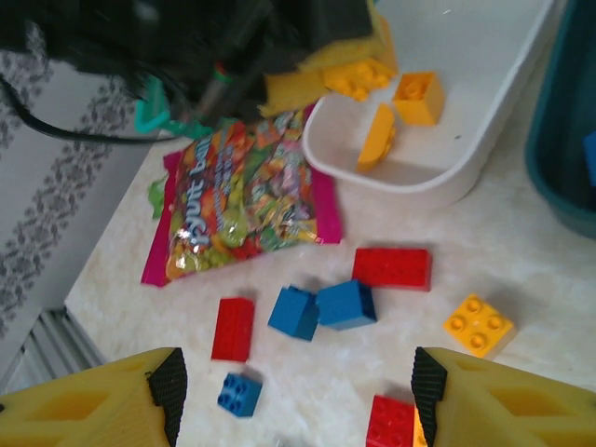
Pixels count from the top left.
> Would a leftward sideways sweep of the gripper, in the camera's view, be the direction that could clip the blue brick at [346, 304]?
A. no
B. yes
A
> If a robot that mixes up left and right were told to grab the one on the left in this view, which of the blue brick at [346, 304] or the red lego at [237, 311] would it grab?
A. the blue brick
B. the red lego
A
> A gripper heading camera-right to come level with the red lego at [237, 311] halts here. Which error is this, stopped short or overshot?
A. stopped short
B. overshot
B
